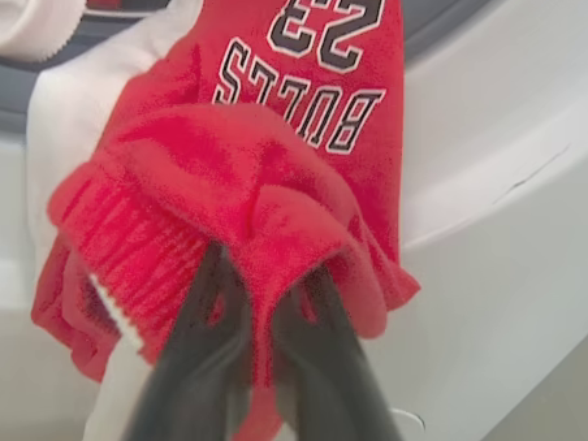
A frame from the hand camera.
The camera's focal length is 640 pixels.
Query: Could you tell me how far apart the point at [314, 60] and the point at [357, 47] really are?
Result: 1.6 centimeters.
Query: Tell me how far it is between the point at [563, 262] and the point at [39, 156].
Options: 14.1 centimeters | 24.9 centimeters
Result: 24.9 centimeters
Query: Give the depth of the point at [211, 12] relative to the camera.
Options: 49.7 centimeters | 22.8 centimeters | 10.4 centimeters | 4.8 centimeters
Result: 22.8 centimeters
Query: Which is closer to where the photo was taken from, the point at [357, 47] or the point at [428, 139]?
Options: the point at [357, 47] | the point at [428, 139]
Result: the point at [357, 47]
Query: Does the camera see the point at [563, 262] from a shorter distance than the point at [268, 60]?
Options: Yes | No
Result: No
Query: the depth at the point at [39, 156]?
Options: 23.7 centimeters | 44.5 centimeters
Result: 23.7 centimeters
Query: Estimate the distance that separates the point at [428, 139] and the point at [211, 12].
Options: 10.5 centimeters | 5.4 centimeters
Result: 10.5 centimeters
